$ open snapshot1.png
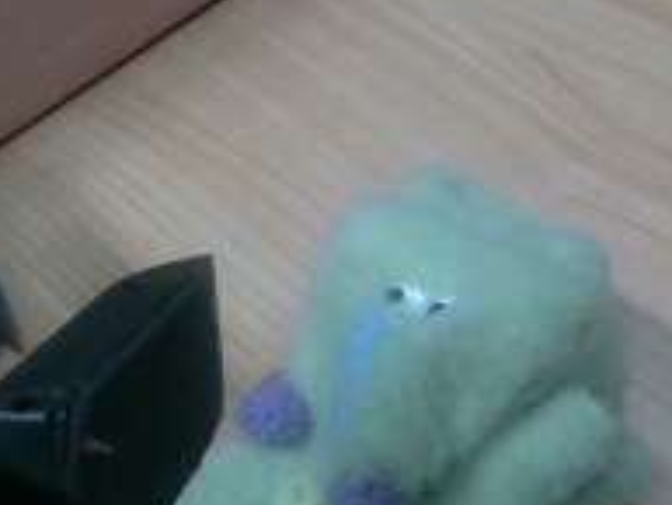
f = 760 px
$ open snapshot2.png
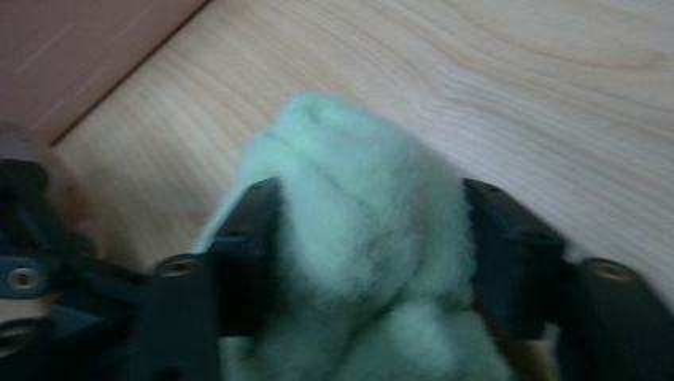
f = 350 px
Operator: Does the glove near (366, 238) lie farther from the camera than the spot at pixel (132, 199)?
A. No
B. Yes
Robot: A
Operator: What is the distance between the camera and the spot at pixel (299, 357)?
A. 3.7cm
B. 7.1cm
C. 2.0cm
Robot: B
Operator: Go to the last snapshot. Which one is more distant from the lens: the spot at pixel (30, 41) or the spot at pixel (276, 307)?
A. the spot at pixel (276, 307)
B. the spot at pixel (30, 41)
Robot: B
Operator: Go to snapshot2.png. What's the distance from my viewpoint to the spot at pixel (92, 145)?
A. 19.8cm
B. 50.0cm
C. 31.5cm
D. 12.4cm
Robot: A
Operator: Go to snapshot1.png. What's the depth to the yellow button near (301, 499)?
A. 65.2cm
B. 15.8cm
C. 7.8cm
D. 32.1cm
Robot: B
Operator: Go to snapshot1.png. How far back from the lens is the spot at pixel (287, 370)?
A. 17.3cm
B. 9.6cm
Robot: A
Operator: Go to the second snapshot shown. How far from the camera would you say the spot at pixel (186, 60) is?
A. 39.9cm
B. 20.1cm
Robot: B
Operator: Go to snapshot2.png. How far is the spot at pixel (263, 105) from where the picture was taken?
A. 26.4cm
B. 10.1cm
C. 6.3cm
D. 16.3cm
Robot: D
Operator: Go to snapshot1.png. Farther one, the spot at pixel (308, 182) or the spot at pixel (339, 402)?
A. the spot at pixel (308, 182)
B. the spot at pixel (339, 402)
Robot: A
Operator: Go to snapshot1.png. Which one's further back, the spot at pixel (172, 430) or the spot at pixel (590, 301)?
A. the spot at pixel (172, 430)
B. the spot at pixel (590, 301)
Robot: B
